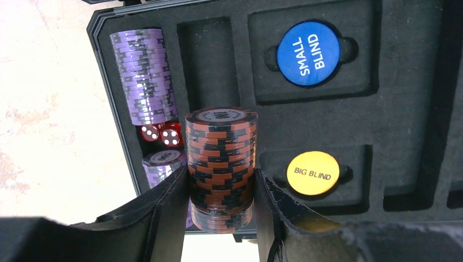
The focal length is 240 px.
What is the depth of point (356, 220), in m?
0.211
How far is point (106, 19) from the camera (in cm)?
17.4
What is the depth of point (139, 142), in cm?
20.6
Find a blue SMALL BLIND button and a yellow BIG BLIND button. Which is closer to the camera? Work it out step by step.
Blue SMALL BLIND button: at (307, 53), depth ≈ 18.4 cm
Yellow BIG BLIND button: at (312, 172), depth ≈ 21.8 cm
Comparison: 18.4 < 21.8
Closer to the camera: blue SMALL BLIND button
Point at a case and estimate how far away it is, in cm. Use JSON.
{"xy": [378, 117], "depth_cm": 17.9}
